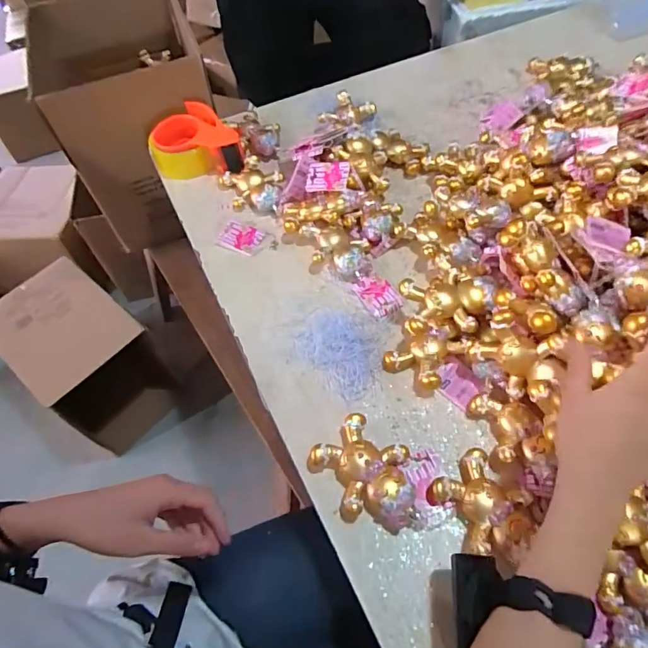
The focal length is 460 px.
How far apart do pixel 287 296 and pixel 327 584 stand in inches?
13.47

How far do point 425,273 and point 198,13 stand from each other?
82.64 inches

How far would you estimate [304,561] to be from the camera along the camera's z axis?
1.770 feet

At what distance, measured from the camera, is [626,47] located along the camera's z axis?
901mm

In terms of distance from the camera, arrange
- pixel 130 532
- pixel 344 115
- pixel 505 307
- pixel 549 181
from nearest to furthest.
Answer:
pixel 130 532
pixel 505 307
pixel 549 181
pixel 344 115

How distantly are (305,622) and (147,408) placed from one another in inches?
37.05

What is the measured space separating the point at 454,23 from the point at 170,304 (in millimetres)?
1107

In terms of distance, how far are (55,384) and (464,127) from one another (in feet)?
3.144

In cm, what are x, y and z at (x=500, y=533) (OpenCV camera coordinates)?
(16.3, 19.4, 42.5)

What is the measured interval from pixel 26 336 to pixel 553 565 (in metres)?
1.142

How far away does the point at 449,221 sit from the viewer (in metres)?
0.633

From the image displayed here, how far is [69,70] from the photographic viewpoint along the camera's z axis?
1005 mm

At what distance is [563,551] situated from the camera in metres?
0.326

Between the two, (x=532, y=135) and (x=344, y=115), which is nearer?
(x=532, y=135)

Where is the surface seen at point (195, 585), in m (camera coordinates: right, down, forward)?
(-0.144, 0.294, 0.515)

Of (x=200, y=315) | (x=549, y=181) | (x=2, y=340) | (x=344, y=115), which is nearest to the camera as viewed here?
(x=549, y=181)

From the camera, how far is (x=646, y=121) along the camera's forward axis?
23.94 inches

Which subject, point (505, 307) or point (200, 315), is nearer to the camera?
point (505, 307)

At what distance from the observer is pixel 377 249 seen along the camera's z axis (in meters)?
0.632

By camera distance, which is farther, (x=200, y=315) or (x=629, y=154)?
(x=200, y=315)

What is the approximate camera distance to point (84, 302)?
1127mm

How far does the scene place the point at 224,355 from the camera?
87.5 cm

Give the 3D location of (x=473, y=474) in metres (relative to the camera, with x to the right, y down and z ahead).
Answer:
(0.149, 0.149, 0.456)
